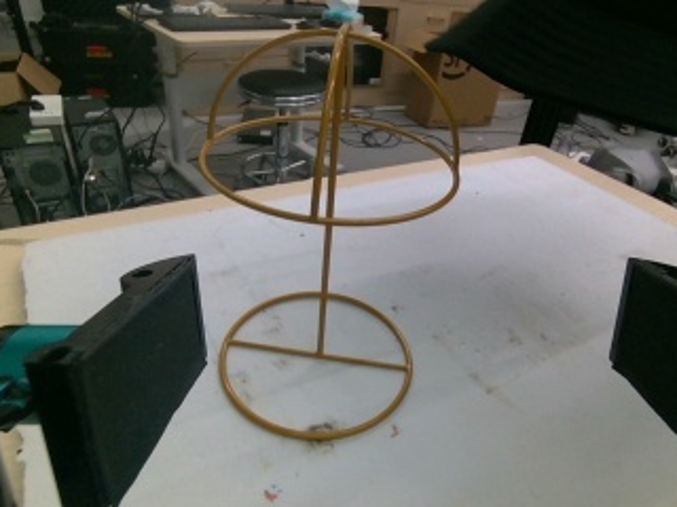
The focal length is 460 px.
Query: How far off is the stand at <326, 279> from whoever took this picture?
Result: 336 millimeters from the camera.
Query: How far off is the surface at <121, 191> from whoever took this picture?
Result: 1685 millimeters from the camera.
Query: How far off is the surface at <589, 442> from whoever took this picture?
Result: 331 millimeters from the camera.
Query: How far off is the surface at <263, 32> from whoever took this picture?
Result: 1553 millimeters from the camera.
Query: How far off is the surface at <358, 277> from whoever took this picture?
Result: 475 millimeters from the camera.
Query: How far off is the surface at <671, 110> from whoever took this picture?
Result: 234 millimeters from the camera.
